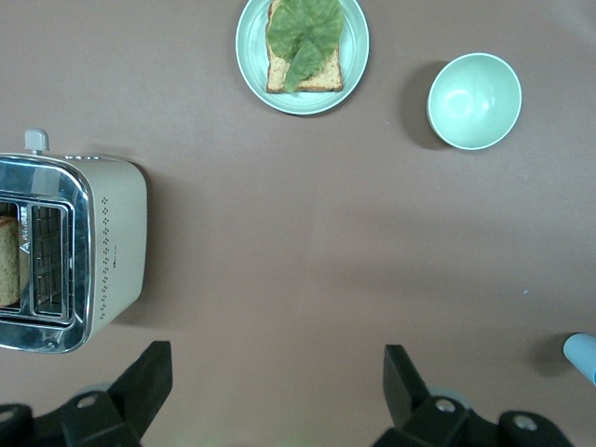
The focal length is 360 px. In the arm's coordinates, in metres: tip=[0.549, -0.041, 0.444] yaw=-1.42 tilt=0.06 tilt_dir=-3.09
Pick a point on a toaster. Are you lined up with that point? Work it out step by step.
Toaster: pixel (73, 209)
Spot straight below the gripper: (296, 226)
Offset right in the image ≈ -0.261 m
Offset up in the image ≈ 0.051 m
Image right, in the arm's axes = (cos(yaw), sin(yaw)) = (cos(-1.42), sin(-1.42)) = (0.150, -0.989)
Image up, in the arm's axes = (-sin(yaw), cos(yaw)) = (0.989, 0.150)
Move = offset right × image right + offset up × image up = -0.261 × (0.150, -0.989) + 0.051 × (0.989, 0.150) = (0.011, 0.266) m
New position = tip + move = (0.549, -0.041) + (0.011, 0.266) = (0.560, 0.225) m
Length of the move = √(0.011² + 0.266²) = 0.266 m
Lined up (within 0.02 m)? 0.266 ≥ 0.02, so no
